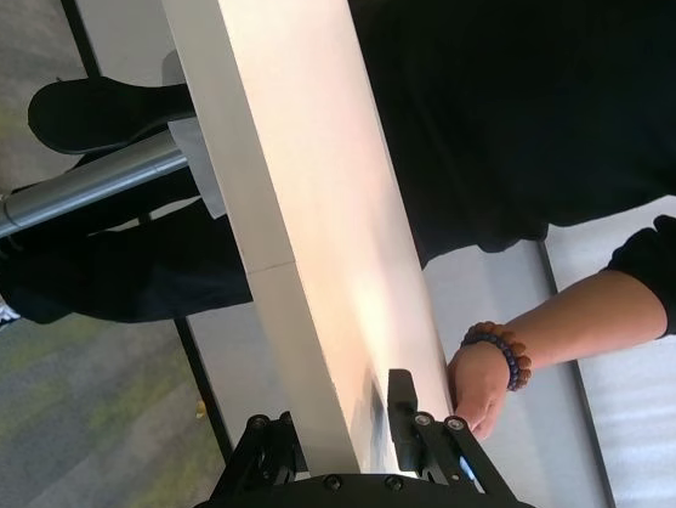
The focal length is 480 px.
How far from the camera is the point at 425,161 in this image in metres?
0.57

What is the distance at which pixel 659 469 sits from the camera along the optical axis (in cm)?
113.2

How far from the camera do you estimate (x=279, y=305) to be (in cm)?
12.9

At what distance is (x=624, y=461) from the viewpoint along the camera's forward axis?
1147 millimetres

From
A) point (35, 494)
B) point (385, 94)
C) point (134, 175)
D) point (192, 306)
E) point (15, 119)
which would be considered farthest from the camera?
point (15, 119)

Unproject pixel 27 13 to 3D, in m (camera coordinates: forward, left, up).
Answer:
(1.146, 0.768, 0.593)

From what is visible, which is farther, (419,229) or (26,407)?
(26,407)

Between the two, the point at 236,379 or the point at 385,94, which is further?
the point at 236,379

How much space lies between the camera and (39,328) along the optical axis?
3.113 ft

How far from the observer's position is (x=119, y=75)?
130.3cm

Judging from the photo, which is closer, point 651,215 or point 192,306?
point 192,306

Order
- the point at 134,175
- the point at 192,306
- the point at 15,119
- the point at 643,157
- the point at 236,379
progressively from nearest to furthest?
the point at 134,175 < the point at 643,157 < the point at 192,306 < the point at 15,119 < the point at 236,379

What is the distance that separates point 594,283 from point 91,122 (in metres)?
0.51

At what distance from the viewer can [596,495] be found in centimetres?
117.8

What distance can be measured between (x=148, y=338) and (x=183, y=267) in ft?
2.16

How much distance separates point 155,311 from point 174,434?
655 millimetres

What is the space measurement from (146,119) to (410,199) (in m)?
0.42

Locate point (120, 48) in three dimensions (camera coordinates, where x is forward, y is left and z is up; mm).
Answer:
(1286, 597, 565)

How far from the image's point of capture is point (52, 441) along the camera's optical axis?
2.986 feet

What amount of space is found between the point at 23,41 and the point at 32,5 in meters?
0.13

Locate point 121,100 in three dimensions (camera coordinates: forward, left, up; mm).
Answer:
(220, 101, 72)

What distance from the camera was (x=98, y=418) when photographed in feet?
3.38

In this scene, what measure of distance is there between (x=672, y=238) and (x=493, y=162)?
20.6 cm
